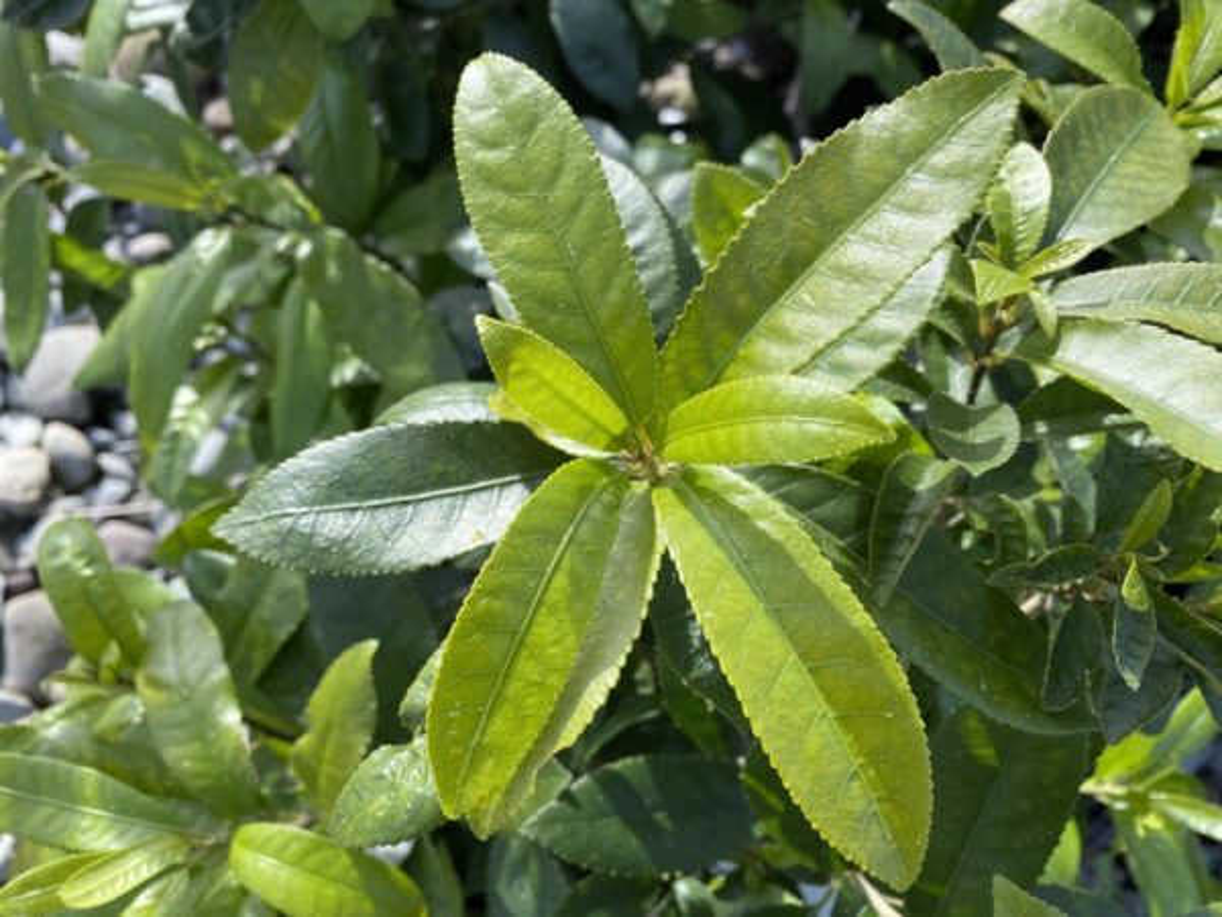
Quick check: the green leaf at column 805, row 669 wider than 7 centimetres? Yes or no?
No
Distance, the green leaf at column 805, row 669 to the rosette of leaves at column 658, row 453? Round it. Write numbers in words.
Seven centimetres
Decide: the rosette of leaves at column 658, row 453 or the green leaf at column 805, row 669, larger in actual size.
The rosette of leaves
